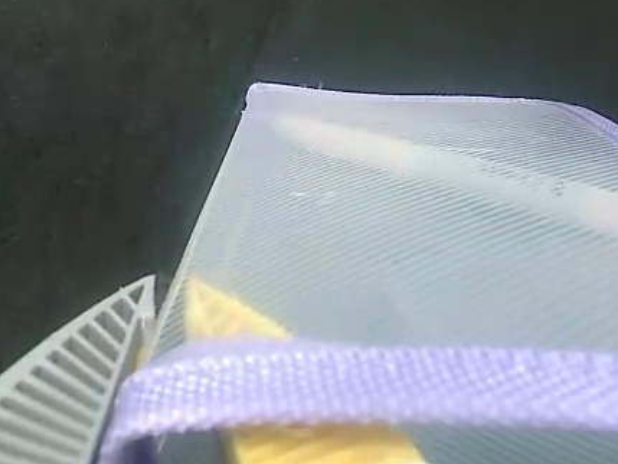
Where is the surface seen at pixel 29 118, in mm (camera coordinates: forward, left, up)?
(228, 101, 41)

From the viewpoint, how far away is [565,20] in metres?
0.26

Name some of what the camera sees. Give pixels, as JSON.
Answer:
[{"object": "pen", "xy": [468, 173]}]

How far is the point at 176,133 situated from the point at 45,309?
81 mm

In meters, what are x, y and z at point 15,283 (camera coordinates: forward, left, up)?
(0.234, 0.108, -0.019)

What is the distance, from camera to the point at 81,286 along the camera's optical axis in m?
0.24

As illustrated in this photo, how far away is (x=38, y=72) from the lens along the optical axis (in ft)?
0.74

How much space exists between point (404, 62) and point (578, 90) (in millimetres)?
70

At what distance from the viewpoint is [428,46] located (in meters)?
0.25

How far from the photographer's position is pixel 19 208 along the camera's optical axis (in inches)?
9.06

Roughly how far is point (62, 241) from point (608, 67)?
0.22 m

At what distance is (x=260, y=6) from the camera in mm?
237

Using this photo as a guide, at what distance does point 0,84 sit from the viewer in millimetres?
225

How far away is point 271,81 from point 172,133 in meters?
0.04

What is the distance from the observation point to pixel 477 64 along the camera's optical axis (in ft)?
0.83
